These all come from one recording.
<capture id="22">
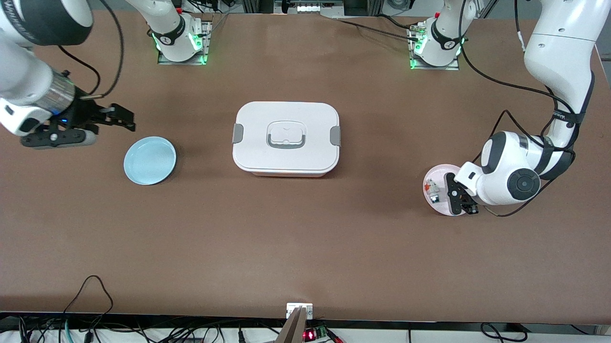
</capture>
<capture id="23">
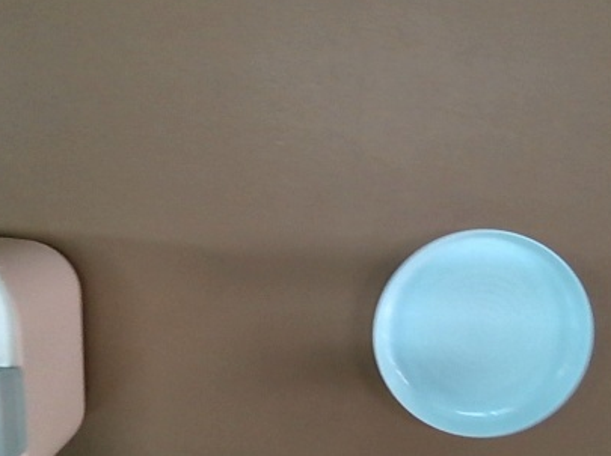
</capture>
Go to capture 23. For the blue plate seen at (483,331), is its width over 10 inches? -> Nope
